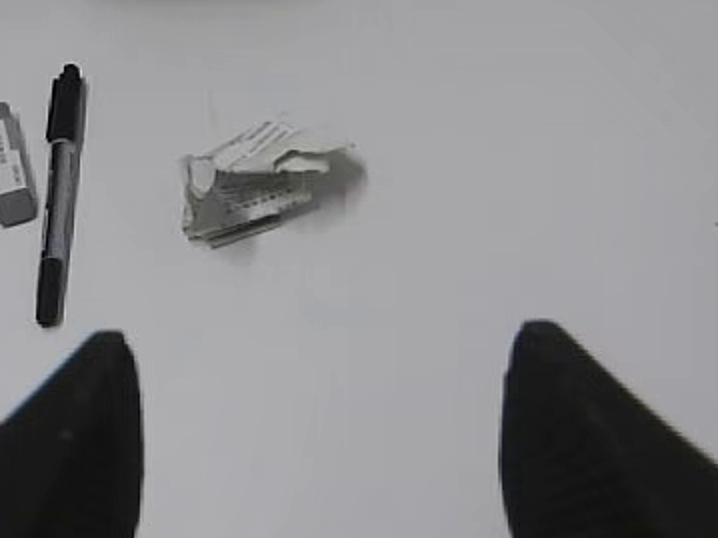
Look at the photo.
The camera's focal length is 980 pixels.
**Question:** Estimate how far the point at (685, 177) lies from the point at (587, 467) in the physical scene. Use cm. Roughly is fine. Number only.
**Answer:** 35

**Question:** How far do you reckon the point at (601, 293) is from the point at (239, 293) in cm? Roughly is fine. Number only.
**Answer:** 14

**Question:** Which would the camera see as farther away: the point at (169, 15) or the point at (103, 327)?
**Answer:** point at (169, 15)

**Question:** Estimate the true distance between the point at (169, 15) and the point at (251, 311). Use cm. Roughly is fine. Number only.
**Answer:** 18

